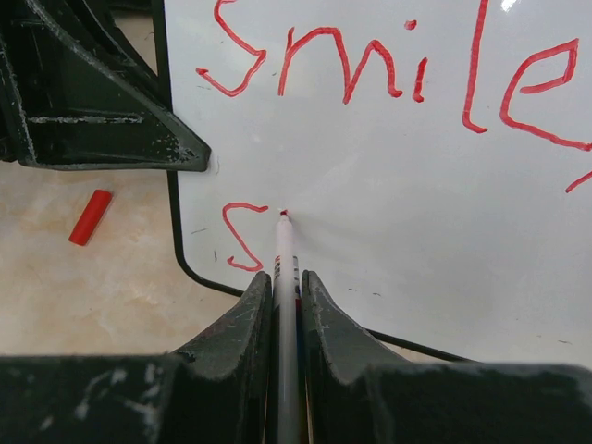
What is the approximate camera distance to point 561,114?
0.143m

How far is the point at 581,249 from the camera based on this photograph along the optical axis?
6.50 inches

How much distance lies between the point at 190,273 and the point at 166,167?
0.078 meters

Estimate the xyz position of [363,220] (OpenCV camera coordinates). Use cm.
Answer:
(3.2, -0.1, 19.2)

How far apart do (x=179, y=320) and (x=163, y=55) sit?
0.532 ft

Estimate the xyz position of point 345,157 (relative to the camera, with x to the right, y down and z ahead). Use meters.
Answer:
(0.022, -0.029, 0.178)

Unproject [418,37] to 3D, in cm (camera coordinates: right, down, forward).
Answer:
(4.5, -6.7, 14.5)

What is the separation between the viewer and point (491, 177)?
0.532 feet

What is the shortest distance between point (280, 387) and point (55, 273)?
245 millimetres

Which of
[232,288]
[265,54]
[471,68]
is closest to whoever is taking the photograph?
[471,68]

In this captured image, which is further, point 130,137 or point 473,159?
point 130,137

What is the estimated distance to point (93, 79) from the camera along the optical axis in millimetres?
178

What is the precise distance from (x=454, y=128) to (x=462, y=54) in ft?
0.090

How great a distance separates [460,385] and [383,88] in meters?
0.143

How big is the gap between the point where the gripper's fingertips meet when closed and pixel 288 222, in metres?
0.053

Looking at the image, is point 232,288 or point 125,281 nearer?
point 232,288

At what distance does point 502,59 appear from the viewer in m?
0.140

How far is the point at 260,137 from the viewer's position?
0.612 ft

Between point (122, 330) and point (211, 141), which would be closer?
point (211, 141)

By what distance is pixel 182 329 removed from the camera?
0.259 meters

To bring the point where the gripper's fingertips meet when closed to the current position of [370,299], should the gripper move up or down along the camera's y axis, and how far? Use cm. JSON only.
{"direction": "down", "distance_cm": 2.0}

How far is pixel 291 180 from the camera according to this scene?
0.193 meters

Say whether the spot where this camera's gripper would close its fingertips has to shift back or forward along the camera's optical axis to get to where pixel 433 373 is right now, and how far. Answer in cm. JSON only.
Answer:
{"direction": "back", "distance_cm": 11.5}

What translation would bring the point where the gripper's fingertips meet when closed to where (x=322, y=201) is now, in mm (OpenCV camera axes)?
(15, -32, 45)

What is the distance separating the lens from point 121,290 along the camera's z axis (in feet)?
0.889

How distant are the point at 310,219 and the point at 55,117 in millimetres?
127

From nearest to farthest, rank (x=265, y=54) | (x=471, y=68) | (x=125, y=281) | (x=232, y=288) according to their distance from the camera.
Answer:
(x=471, y=68) → (x=265, y=54) → (x=232, y=288) → (x=125, y=281)
